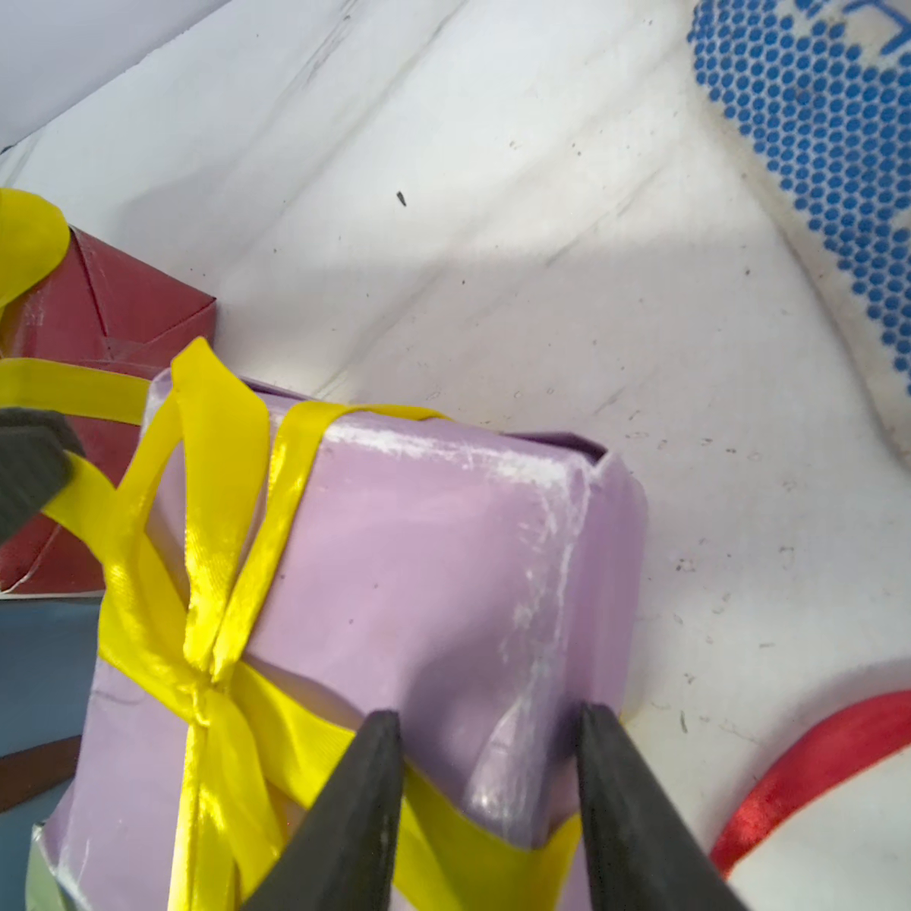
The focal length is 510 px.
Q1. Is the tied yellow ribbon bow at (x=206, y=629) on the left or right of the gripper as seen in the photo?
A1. Left

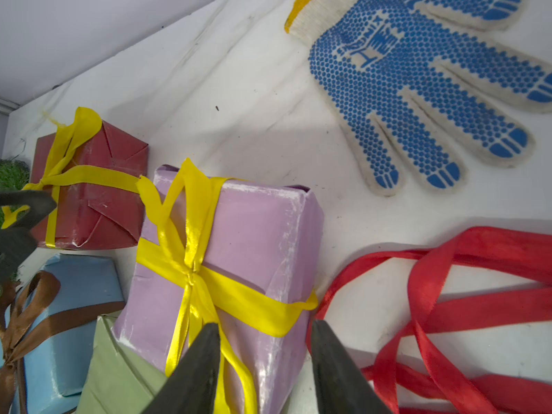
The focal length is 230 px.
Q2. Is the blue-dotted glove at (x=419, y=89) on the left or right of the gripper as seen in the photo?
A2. Right

